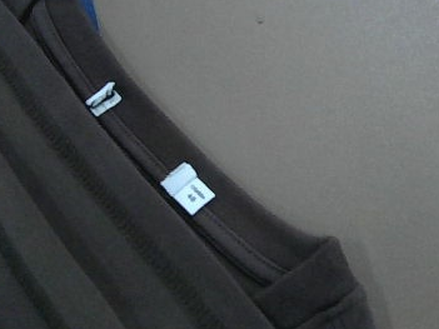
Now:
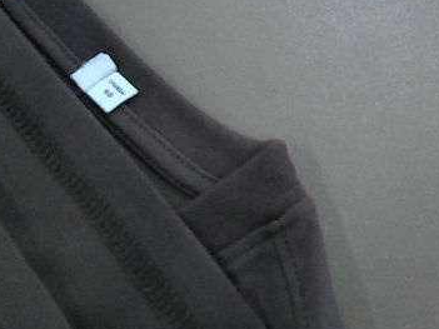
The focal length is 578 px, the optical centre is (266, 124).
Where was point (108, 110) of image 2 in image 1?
[192, 212]
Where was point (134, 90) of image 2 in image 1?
[212, 194]
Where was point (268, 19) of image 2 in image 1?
[320, 128]
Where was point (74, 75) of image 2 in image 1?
[163, 182]
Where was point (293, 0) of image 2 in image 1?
[340, 111]
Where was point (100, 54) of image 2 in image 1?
[183, 163]
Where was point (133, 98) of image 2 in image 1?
[211, 201]
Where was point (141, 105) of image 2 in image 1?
[219, 207]
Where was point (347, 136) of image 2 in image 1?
[389, 231]
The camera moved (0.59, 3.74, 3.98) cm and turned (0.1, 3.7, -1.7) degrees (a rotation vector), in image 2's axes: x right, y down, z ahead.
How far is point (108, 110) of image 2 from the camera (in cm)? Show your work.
Same point in image 1: (192, 212)
Lens distortion: small
With the camera's turn undone = (192, 212) rotated by (-0.1, -3.7, 1.7) degrees = (151, 211)
Parallax in y = 211 - 110 = 101 px
Pixels from centre = 211 - 124 = 87 px
Depth = (focal length * move down - pixels from centre * move ahead) / parallax = (578 * 3.74 - 87 * 3.98) / 101 = (2161.72 - 346.26) / 101 = 1815.46 / 101 = 18.0 cm
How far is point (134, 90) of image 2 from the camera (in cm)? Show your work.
Same point in image 1: (212, 194)
Lens distortion: small
With the camera's turn undone = (212, 194) rotated by (-0.1, -3.7, 1.7) degrees = (172, 193)
Parallax in y = 193 - 90 = 103 px
Pixels from centre = 193 - 124 = 69 px
Depth = (focal length * move down - pixels from centre * move ahead) / parallax = (578 * 3.74 - 69 * 3.98) / 103 = (2161.72 - 274.62) / 103 = 1887.1 / 103 = 18.3 cm
